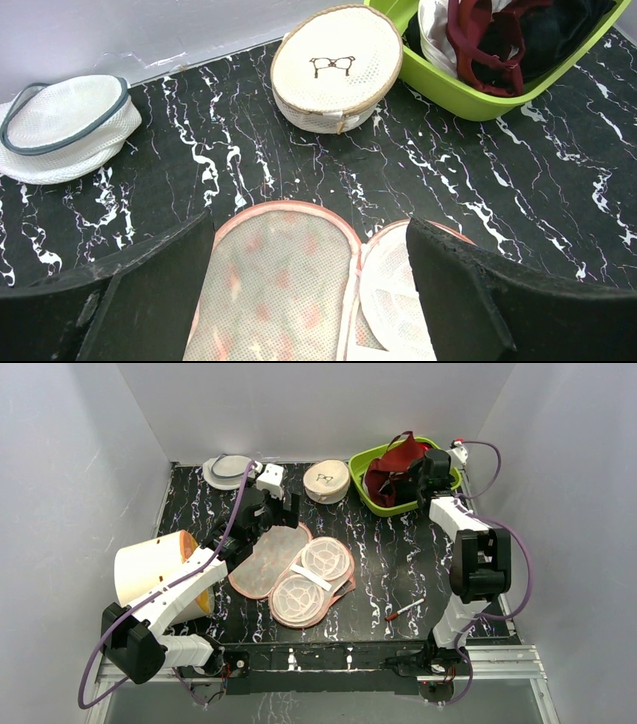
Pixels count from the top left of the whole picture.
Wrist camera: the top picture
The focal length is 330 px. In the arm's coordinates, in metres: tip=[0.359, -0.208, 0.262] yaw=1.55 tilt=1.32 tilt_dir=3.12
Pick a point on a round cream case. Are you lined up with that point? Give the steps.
Round cream case: at (336, 66)
Spot straight below the gripper: (312, 292)
Error right in the image ≈ 0.030 m
Error up in the image ≈ 0.247 m
Image right, in the arm's axes = (cos(yaw), sin(yaw)) = (cos(1.55), sin(1.55)) = (0.021, 1.000)
Image up, in the arm's axes = (-sin(yaw), cos(yaw)) = (-1.000, 0.021)
Move = error right × image right + error up × image up = 0.030 × (0.021, 1.000) + 0.247 × (-1.000, 0.021) = (-0.246, 0.035) m
Goal = tip + move = (0.359, -0.208) + (-0.246, 0.035) = (0.113, -0.173) m
Length of the move = √((-0.246)² + 0.035²) = 0.248 m
Lined up (within 0.02 m)? 0.248 ≥ 0.02, so no
